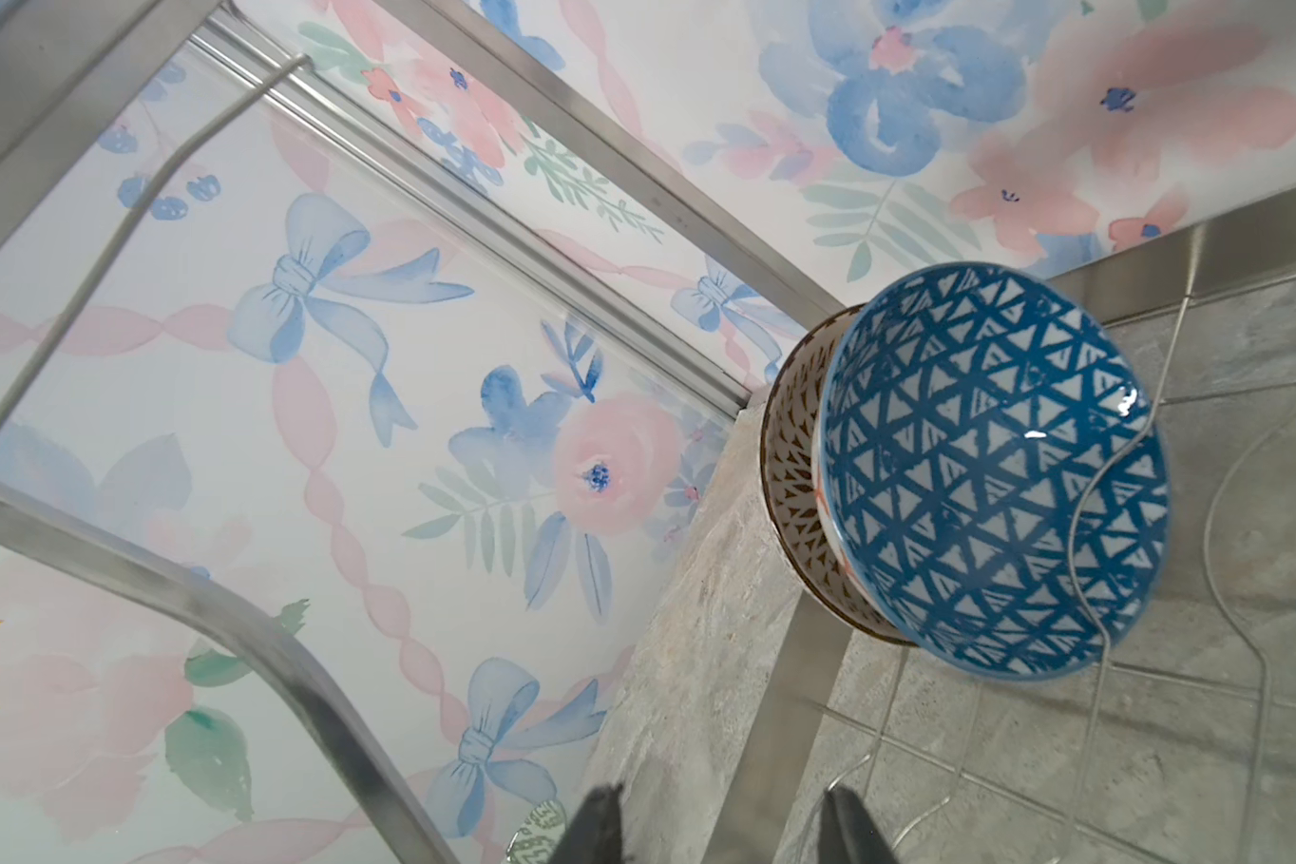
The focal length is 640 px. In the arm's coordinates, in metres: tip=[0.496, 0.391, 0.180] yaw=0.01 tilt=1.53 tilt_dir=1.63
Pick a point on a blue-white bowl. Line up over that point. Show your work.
Blue-white bowl: pixel (993, 480)
Going straight down, the gripper lands at: (712, 822)
Offset right in the image ≈ 0.037 m
Offset up in the image ≈ 0.141 m
Image right, in the arm's axes = (cos(yaw), sin(yaw)) = (cos(0.01), sin(0.01)) = (1.000, 0.010)
Image up, in the arm's axes = (-sin(yaw), cos(yaw)) = (-0.010, 1.000)
Move = offset right × image right + offset up × image up = 0.037 × (1.000, 0.010) + 0.141 × (-0.010, 1.000) = (0.036, 0.141) m
Target = tip + move = (0.496, 0.391) + (0.036, 0.141) = (0.532, 0.532) m
Distance to move = √(0.036² + 0.141²) = 0.146 m
Lined up before moving (within 0.02 m)? 0.146 ≥ 0.02, so no
